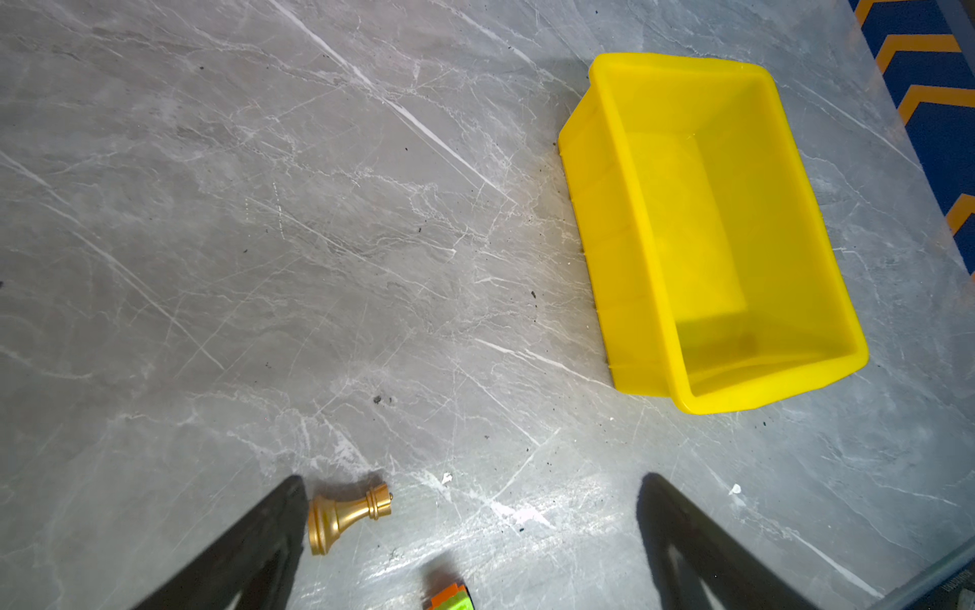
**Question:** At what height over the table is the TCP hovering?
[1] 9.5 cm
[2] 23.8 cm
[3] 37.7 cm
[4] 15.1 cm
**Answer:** 4

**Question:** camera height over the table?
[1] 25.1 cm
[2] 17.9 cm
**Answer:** 1

